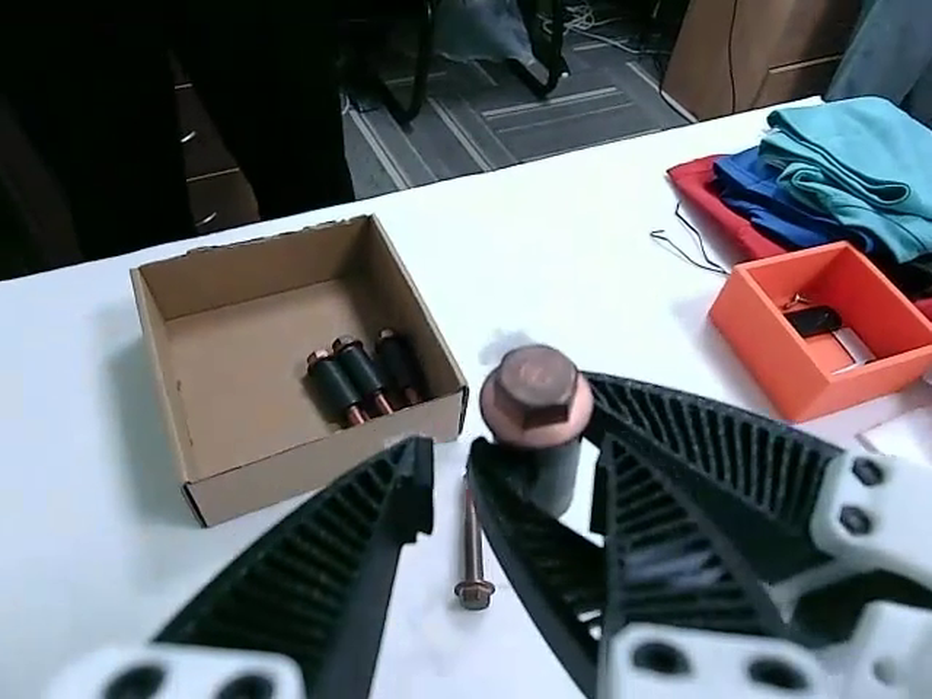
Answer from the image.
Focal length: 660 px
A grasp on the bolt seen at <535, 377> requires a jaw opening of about 0.015 m.
